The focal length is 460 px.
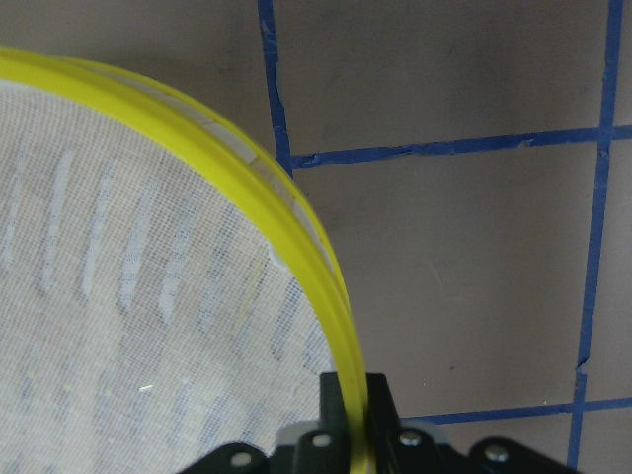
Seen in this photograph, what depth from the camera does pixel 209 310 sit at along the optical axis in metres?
0.158

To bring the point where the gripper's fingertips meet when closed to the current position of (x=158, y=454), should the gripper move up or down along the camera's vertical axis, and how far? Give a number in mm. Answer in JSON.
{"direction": "down", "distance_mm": 26}

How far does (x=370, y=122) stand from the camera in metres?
0.330

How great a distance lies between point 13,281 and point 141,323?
0.045 m

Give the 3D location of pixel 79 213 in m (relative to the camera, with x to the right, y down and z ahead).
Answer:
(-0.078, -0.008, 0.151)

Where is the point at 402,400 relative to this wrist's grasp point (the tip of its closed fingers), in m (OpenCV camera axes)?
(0.062, 0.085, 0.240)

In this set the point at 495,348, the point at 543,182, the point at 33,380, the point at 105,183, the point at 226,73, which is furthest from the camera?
the point at 495,348

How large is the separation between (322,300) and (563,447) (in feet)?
1.353

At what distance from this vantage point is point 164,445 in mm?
174

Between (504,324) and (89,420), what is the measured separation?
316mm

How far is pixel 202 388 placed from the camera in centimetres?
16.7

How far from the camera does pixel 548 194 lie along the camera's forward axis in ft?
1.137

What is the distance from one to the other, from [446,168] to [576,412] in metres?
0.254

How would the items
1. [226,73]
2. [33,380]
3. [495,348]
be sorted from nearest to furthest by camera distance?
[33,380]
[226,73]
[495,348]

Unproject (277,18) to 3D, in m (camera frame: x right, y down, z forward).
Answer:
(-0.027, -0.147, 0.309)

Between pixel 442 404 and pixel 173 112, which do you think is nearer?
pixel 173 112

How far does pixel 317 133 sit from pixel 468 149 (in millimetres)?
111

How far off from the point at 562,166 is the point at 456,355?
17.2 centimetres

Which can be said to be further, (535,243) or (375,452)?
(535,243)

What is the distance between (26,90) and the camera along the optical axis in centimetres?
13.0

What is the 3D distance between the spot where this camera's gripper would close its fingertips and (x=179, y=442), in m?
0.068

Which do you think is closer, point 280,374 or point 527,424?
point 280,374

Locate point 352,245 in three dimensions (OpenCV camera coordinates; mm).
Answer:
(26, 7, 357)

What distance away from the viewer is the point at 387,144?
0.334 meters

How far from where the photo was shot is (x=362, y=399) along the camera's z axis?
13.8cm

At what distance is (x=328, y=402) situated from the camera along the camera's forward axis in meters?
0.136

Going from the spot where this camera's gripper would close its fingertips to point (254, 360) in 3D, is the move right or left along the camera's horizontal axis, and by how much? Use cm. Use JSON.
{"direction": "left", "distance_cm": 3.4}
